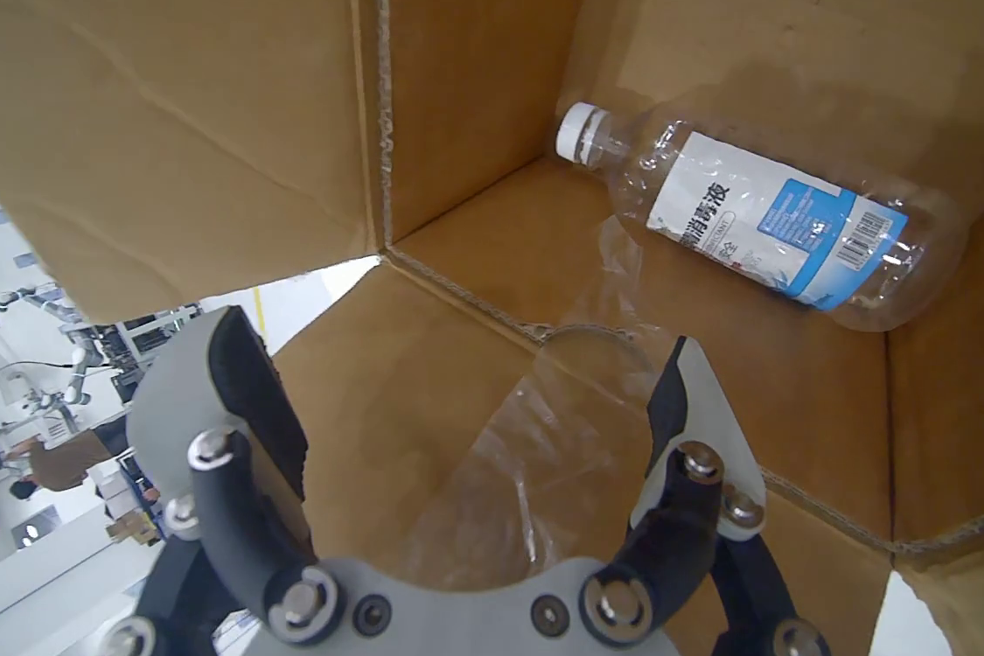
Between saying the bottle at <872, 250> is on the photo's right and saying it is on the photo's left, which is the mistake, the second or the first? the second
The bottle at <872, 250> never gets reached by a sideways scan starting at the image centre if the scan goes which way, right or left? left
